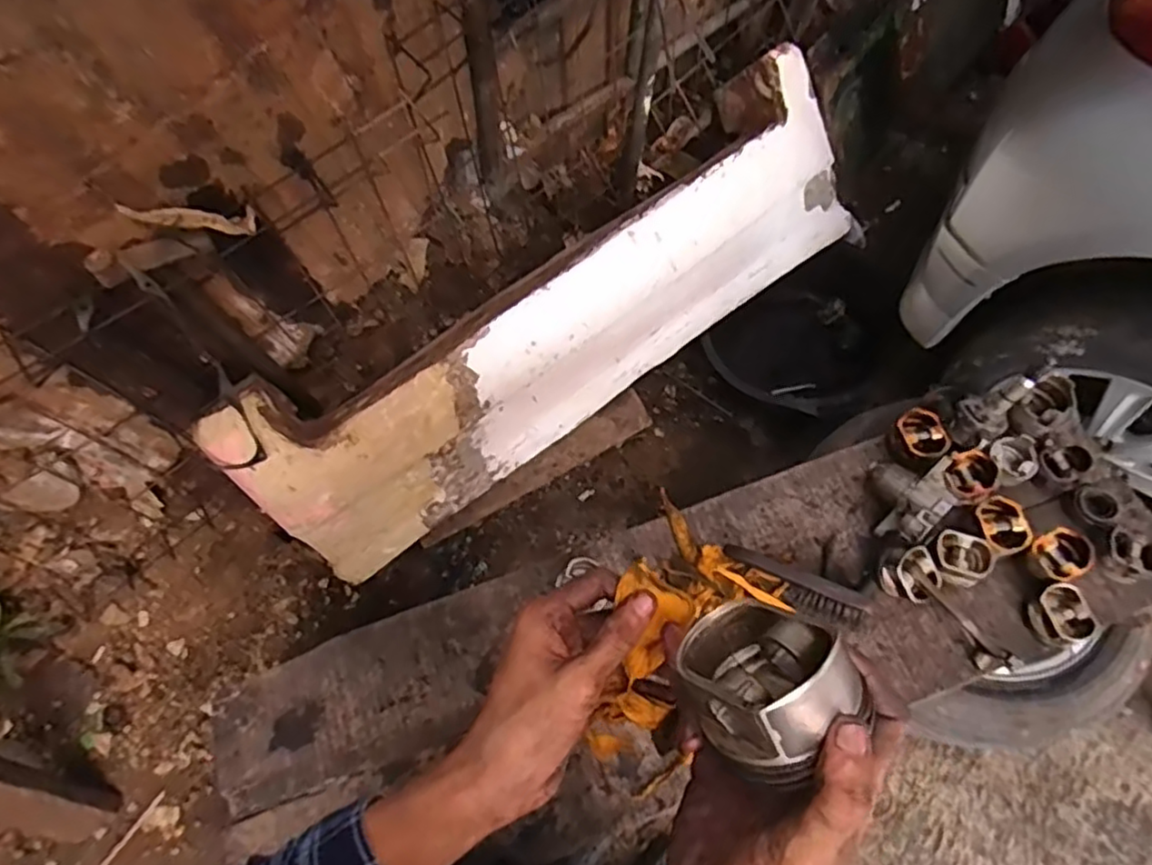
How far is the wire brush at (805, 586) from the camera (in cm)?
86.8
